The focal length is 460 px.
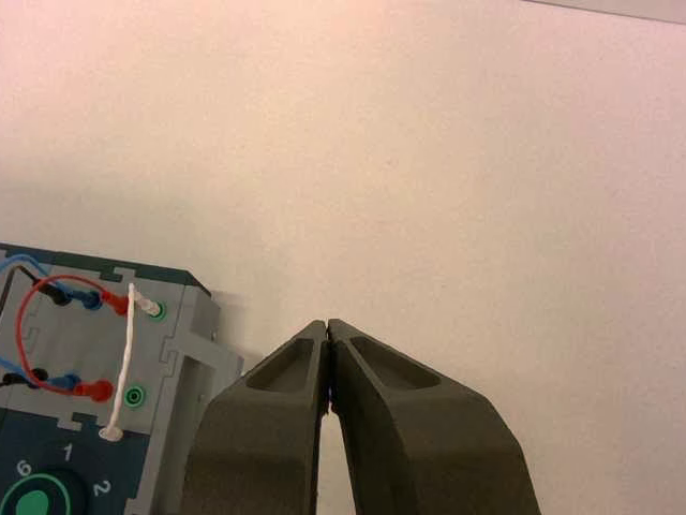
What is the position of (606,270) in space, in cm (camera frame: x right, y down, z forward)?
(22.0, 1.1, 40.6)

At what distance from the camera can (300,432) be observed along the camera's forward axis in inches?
2.87

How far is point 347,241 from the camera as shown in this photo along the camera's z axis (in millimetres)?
404

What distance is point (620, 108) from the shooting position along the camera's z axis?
458 mm

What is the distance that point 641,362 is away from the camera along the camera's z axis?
0.383 m

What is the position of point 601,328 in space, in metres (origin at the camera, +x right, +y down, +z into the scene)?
(0.208, 0.058, 0.390)

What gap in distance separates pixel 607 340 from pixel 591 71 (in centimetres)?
26.5

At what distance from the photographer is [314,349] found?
0.113 metres

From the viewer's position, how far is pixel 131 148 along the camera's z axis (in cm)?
42.5

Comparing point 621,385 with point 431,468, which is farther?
point 621,385

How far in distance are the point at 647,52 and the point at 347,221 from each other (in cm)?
34.8

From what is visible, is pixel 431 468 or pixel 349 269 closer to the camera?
pixel 431 468

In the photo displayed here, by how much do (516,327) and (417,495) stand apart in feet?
1.124

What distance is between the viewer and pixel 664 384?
1.241ft

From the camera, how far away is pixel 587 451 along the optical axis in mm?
360

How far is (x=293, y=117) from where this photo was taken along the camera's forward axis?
1.449 ft

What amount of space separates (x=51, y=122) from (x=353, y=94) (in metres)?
0.304

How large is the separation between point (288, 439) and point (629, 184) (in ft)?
1.501

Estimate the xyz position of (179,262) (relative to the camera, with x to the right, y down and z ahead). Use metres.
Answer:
(-0.145, 0.004, 0.392)
